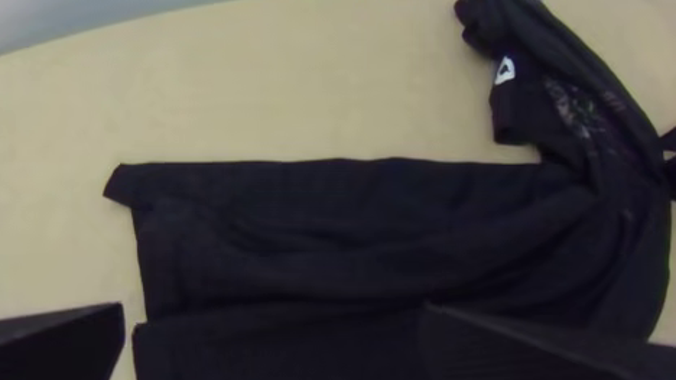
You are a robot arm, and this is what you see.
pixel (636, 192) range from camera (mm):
355
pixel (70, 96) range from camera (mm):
414
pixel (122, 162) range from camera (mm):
382
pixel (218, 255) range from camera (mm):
302
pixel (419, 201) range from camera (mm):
368
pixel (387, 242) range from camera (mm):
347
